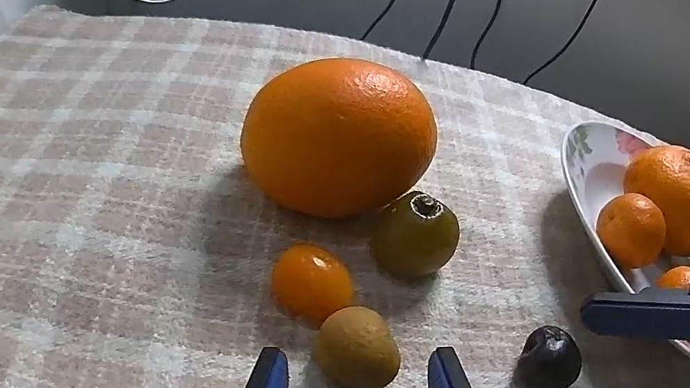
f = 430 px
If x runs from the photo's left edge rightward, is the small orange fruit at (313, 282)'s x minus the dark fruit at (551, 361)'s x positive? no
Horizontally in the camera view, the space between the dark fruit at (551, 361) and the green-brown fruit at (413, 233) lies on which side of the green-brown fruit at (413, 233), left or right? right
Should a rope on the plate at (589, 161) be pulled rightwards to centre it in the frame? no
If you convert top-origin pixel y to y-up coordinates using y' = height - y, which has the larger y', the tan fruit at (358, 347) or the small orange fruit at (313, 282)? the small orange fruit
